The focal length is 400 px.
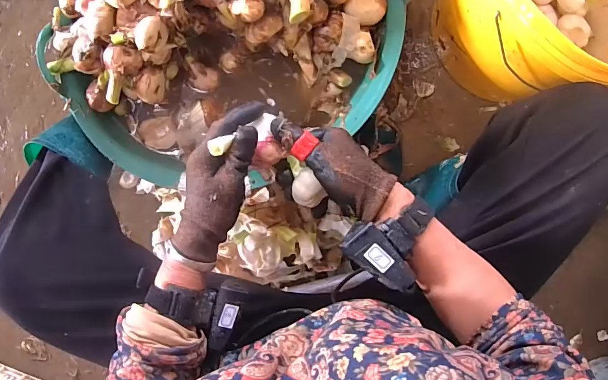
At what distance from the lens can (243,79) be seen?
58.5 centimetres

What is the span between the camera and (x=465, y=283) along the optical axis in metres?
0.338

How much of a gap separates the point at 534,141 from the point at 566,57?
0.101 metres

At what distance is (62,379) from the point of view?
0.807m

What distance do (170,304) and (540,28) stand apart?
454 mm

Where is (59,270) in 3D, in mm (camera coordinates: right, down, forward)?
(-254, 87, 358)

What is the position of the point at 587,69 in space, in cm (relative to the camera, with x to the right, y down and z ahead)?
(31.4, -12.7, 34.4)

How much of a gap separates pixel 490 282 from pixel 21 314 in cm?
48.4

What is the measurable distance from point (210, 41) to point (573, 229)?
576 millimetres

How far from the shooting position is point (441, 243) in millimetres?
348

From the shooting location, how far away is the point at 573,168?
34.2cm

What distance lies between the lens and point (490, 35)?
1.470 feet

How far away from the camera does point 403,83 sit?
677 mm

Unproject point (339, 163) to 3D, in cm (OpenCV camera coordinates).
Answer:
(3.2, -2.4, 36.0)

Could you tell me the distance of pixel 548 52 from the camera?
14.03 inches

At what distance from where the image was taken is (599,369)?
62.6 centimetres
